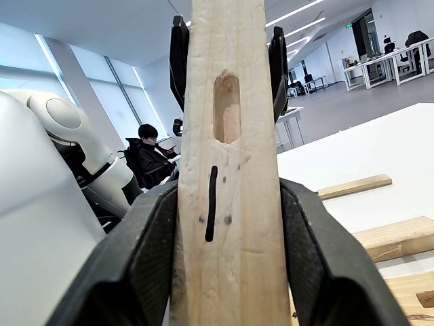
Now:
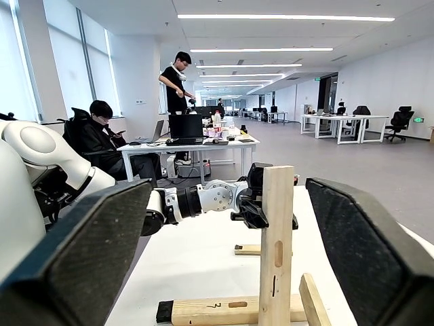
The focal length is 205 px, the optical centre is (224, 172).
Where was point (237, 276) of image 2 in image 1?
hidden
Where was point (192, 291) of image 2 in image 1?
hidden
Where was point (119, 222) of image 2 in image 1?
on the gripper
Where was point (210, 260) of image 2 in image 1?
hidden
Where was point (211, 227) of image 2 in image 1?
hidden
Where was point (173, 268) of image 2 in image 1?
hidden
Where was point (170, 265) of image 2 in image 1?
hidden
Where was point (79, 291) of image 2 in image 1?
on the gripper
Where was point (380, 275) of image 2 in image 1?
on the gripper
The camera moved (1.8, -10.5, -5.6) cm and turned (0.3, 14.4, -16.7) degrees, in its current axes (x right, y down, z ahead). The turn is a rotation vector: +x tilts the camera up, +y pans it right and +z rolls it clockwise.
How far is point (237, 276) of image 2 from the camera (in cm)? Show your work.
In image 1: hidden, so can't triangulate
Depth by eye ~ 42.6 cm
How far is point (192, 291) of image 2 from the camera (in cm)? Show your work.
In image 1: hidden, so can't triangulate
Depth by eye ~ 39.8 cm
